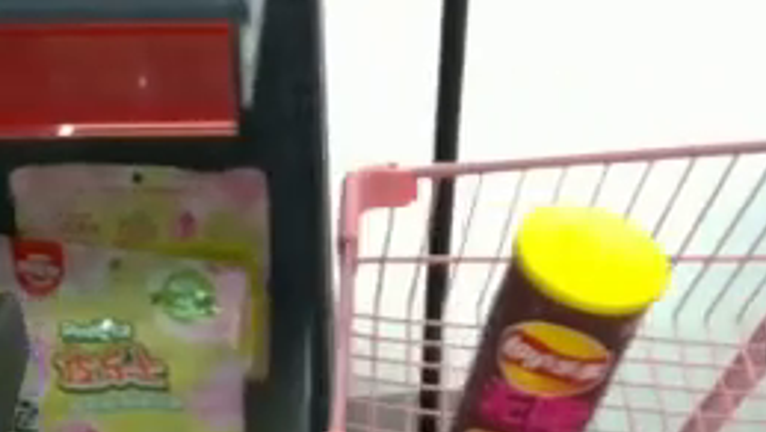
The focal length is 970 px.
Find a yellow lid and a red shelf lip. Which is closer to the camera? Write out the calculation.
Yellow lid: at (590, 255), depth ≈ 43.2 cm
Red shelf lip: at (102, 78), depth ≈ 35.9 cm
Compare the depths: 35.9 < 43.2
Closer: red shelf lip
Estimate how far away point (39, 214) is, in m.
0.65
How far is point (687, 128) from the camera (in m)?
2.07
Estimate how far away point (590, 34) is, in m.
2.31
